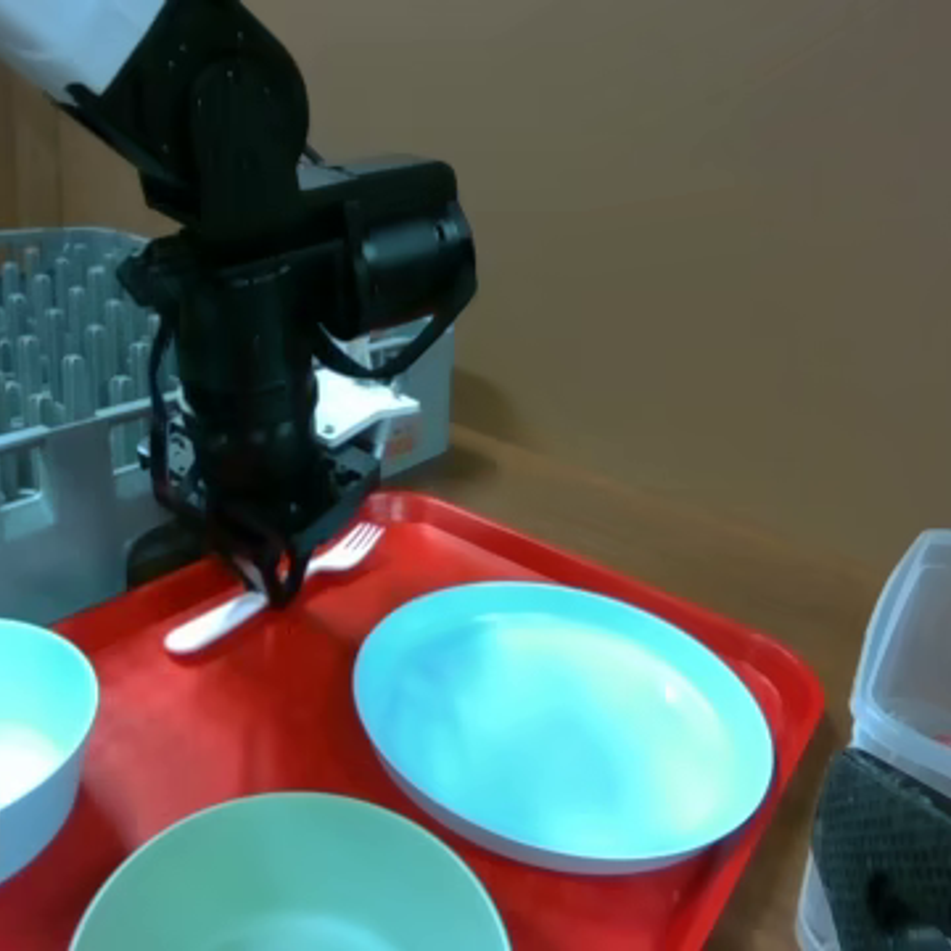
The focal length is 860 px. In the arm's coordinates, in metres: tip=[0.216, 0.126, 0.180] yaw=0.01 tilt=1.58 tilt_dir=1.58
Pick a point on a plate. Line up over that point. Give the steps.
Plate: at (561, 722)
Going straight down, the gripper lands: below the image
Offset right in the image ≈ 0.090 m
Offset up in the image ≈ 0.241 m
Image right, in the arm's axes = (cos(yaw), sin(yaw)) = (cos(0.01), sin(0.01)) = (1.000, 0.010)
Image up, in the arm's axes = (-sin(yaw), cos(yaw)) = (-0.010, 1.000)
Move = offset right × image right + offset up × image up = 0.090 × (1.000, 0.010) + 0.241 × (-0.010, 1.000) = (0.088, 0.242) m
New position = tip + move = (0.216, 0.126) + (0.088, 0.242) = (0.304, 0.368) m
Length of the move = √(0.088² + 0.242²) = 0.258 m
Already lined up (within 0.02 m)? 0.258 ≥ 0.02, so no
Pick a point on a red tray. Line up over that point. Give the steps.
Red tray: at (228, 725)
Going straight down, the gripper lands: below the image
Offset right in the image ≈ -0.059 m
Offset up in the image ≈ 0.225 m
Image right, in the arm's axes = (cos(yaw), sin(yaw)) = (cos(0.01), sin(0.01)) = (1.000, 0.010)
Image up, in the arm's axes = (-sin(yaw), cos(yaw)) = (-0.010, 1.000)
Move = offset right × image right + offset up × image up = -0.059 × (1.000, 0.010) + 0.225 × (-0.010, 1.000) = (-0.061, 0.224) m
New position = tip + move = (0.216, 0.126) + (-0.061, 0.224) = (0.155, 0.350) m
Length of the move = √((-0.061)² + 0.224²) = 0.232 m
Already lined up (within 0.02 m)? 0.232 ≥ 0.02, so no
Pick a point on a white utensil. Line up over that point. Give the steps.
White utensil: at (215, 622)
Going straight down, the gripper lands: below the image
Offset right in the image ≈ -0.079 m
Offset up in the image ≈ 0.293 m
Image right, in the arm's axes = (cos(yaw), sin(yaw)) = (cos(0.01), sin(0.01)) = (1.000, 0.010)
Image up, in the arm's axes = (-sin(yaw), cos(yaw)) = (-0.010, 1.000)
Move = offset right × image right + offset up × image up = -0.079 × (1.000, 0.010) + 0.293 × (-0.010, 1.000) = (-0.082, 0.292) m
New position = tip + move = (0.216, 0.126) + (-0.082, 0.292) = (0.134, 0.418) m
Length of the move = √((-0.082)² + 0.292²) = 0.303 m
Already lined up (within 0.02 m)? 0.303 ≥ 0.02, so no
